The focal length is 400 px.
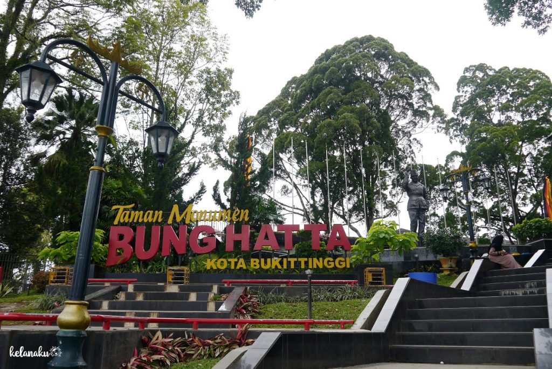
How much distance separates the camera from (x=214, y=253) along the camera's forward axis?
57.3 ft

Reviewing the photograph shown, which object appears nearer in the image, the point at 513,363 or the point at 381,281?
the point at 513,363

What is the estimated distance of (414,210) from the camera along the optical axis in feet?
69.0

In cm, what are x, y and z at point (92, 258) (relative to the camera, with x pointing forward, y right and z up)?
(1538, -703, -282)

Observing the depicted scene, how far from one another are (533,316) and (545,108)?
27.4 meters

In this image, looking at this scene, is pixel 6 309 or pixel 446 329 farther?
pixel 6 309

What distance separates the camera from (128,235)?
1612 cm

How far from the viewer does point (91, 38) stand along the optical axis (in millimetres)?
5371

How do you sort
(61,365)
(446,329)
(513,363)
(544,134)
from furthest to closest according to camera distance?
(544,134), (446,329), (513,363), (61,365)

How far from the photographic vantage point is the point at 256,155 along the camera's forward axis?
107 ft

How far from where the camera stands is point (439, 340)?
7.37 m

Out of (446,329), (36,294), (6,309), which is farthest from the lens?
(36,294)

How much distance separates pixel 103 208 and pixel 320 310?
13805mm

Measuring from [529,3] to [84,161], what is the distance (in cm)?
1905

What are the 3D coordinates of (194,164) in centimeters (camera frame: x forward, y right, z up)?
(2247, -454, 110)

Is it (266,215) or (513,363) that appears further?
(266,215)

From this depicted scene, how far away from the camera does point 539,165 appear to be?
28938 mm

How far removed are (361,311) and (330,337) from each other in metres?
3.13

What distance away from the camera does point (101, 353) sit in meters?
5.50

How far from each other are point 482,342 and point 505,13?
1028 cm

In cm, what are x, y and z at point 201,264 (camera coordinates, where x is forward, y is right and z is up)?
(1656, -308, -330)

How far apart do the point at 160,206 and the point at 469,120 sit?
26.5m

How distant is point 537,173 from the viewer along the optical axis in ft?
96.0
